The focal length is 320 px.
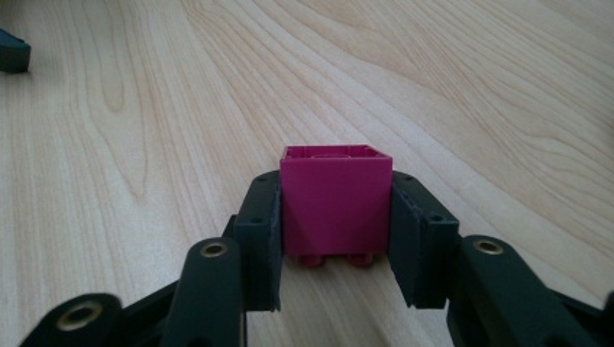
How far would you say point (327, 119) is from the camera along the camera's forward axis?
0.442 ft

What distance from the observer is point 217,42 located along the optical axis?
0.528ft

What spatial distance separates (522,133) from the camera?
13.1 centimetres

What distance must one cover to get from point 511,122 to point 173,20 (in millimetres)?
176

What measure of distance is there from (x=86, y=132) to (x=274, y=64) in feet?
0.29

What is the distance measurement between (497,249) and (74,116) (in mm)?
163

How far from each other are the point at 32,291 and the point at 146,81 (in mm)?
94

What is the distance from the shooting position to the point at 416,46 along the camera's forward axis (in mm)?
159

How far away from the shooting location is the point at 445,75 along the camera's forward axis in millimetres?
148

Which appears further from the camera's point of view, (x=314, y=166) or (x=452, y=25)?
(x=452, y=25)

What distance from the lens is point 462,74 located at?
149 millimetres

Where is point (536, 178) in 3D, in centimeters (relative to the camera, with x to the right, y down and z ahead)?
(8.9, 0.2, 12.0)

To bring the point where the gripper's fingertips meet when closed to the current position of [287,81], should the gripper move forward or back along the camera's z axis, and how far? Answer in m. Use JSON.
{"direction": "forward", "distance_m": 0.034}

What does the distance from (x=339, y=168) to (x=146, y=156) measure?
8.7cm

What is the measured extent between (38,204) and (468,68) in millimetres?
191

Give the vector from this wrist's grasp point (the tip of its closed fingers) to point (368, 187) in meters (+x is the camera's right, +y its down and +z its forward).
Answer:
(0.006, -0.005, -0.035)

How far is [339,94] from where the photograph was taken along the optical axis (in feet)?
0.47

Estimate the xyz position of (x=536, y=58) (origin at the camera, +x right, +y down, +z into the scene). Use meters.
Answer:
(0.114, -0.058, 0.154)

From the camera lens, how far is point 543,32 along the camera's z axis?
16.4cm

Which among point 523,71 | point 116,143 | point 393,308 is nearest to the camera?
point 393,308

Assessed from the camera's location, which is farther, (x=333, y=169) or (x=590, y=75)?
(x=590, y=75)

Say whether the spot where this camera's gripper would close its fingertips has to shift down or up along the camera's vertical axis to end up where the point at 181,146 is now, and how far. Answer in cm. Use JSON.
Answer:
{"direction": "up", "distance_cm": 2.0}

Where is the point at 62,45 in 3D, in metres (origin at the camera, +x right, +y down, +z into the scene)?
(-0.125, -0.067, 0.161)

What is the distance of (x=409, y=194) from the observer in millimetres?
75

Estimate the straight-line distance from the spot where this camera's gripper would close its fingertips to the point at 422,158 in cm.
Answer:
4.2

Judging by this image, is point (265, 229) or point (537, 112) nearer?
point (265, 229)

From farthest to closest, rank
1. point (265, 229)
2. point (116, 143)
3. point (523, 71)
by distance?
1. point (523, 71)
2. point (116, 143)
3. point (265, 229)
